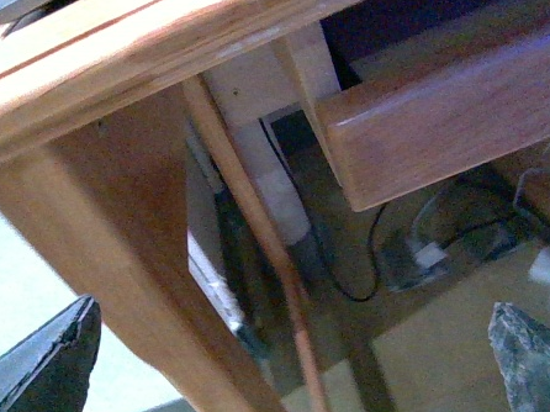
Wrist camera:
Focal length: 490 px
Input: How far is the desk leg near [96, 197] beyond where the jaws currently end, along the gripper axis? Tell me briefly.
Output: 9.7 cm or so.
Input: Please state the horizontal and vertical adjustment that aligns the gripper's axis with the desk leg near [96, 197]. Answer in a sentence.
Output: Move the gripper 7.1 cm to the left and 2.4 cm down.
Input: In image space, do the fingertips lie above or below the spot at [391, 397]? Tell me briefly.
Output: In the frame, the fingertips are above the spot at [391, 397].
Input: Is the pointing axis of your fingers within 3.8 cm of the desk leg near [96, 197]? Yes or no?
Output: No.
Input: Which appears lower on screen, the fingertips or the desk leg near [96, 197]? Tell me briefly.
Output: In the photo, the fingertips appear lower than the desk leg near [96, 197].
